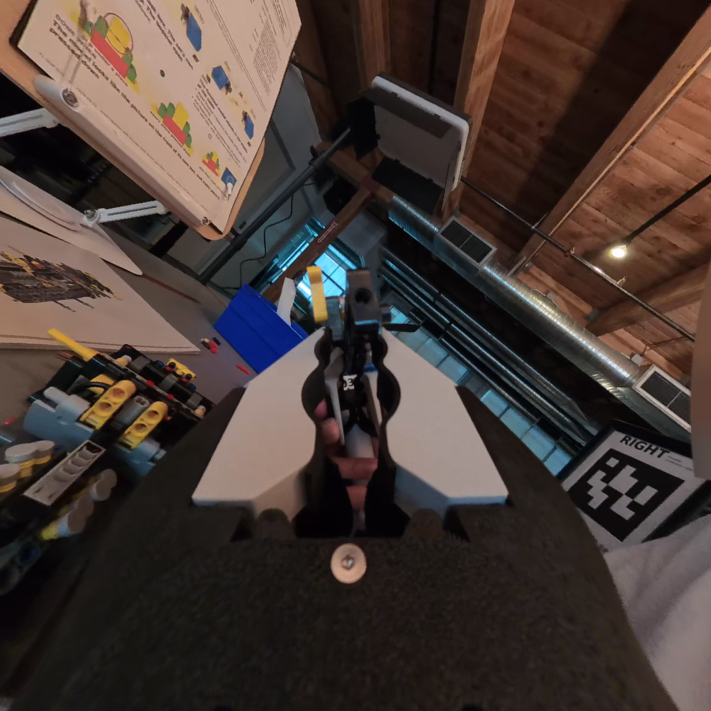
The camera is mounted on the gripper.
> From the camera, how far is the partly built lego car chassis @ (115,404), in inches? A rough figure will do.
Around 5 inches.
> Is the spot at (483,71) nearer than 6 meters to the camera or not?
Yes.
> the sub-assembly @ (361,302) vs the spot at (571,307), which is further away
The spot at (571,307).
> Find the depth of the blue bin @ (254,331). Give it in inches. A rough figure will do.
Around 21 inches.
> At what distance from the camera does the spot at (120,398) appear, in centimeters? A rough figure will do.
Around 13 centimeters.
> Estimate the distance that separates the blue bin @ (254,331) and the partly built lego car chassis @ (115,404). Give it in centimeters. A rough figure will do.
Around 43 centimeters.
